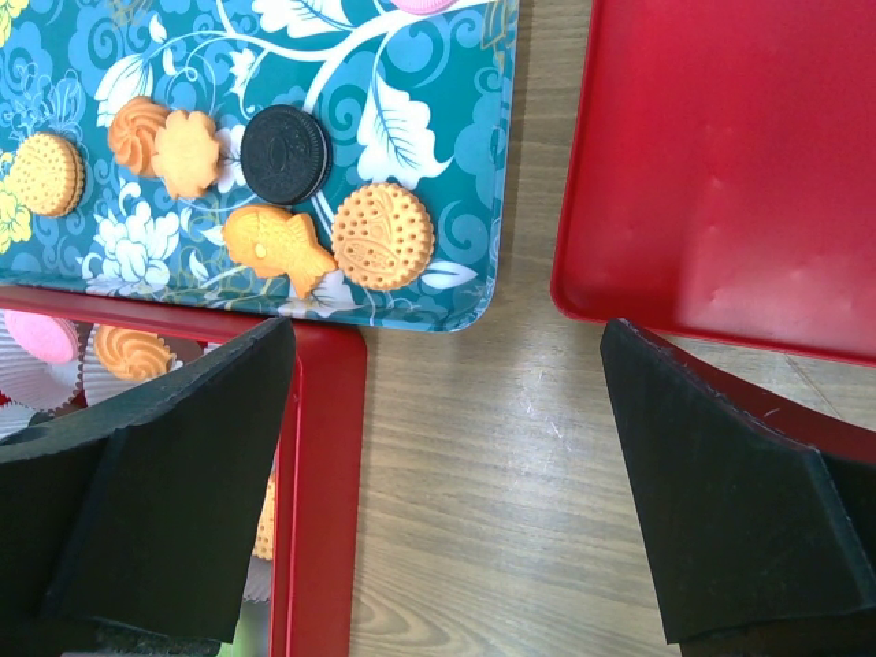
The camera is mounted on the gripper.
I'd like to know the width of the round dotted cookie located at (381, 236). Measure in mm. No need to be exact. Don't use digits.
Forty-nine millimetres.
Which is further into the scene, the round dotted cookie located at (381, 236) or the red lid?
The round dotted cookie.
